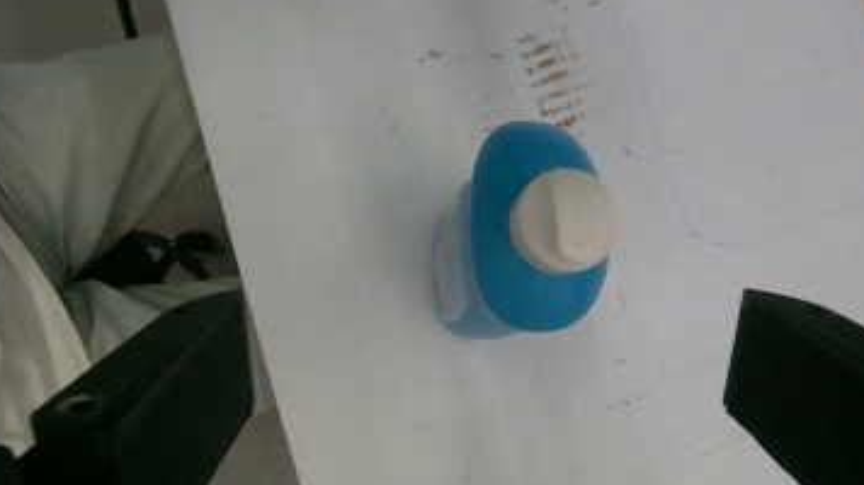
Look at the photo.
**Question:** Before I do anything, I need to know how wide the white cap @ [561, 214] is.
**Answer:** 3.0 centimetres.

